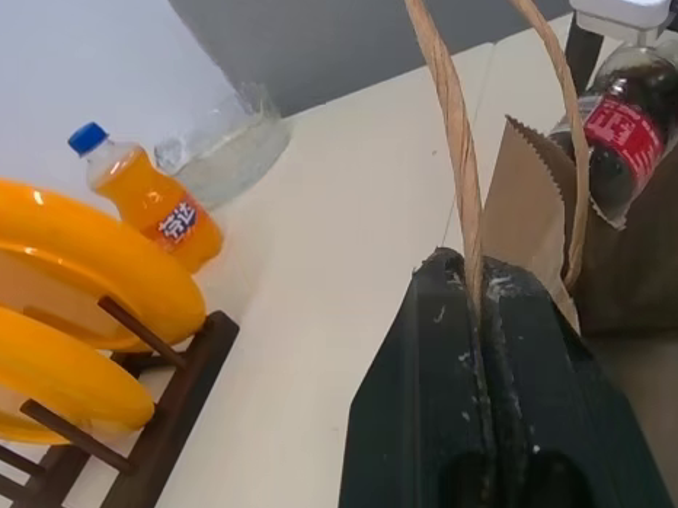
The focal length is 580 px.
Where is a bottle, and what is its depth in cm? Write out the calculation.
Position in the image: (152, 203)
Opposite edges: (77, 131), (210, 258)
Span in the image = sqrt((210 - 77)**2 + (258 - 131)**2) = 184 px
Actual span ~ 14.9 cm
Depth = focal length * actual span / span in the image = 580 * 14.9 / 184 = 47.0 cm
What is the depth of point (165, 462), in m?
0.348
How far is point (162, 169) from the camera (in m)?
0.630
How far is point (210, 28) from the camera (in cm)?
73.6
